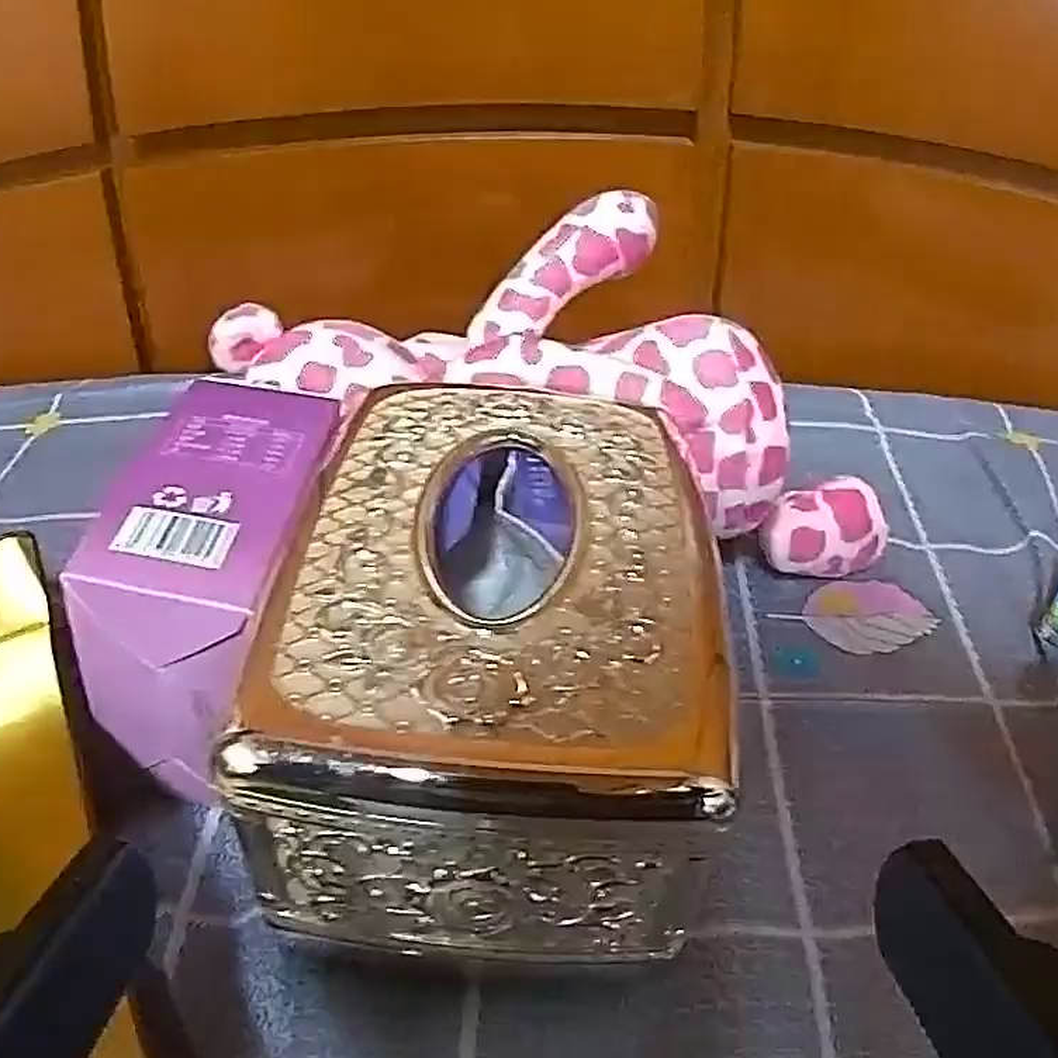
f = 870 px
What is the position of the pink plush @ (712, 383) in cm, measured from the camera along the axes x right, y down, z forward? (7.5, -7.4, 31.2)
